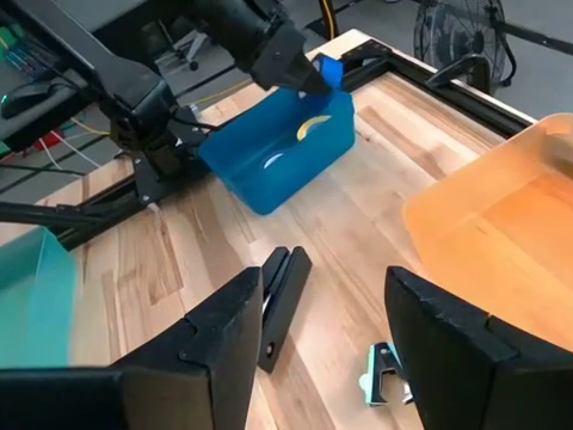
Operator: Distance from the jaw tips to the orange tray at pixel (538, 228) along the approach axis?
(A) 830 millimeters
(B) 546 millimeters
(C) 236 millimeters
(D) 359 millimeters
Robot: (C)
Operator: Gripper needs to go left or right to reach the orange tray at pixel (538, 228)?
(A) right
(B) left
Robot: (A)
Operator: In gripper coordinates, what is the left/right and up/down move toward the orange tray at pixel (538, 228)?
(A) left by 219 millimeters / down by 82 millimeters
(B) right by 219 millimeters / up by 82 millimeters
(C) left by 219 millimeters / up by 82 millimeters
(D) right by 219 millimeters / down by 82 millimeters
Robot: (D)
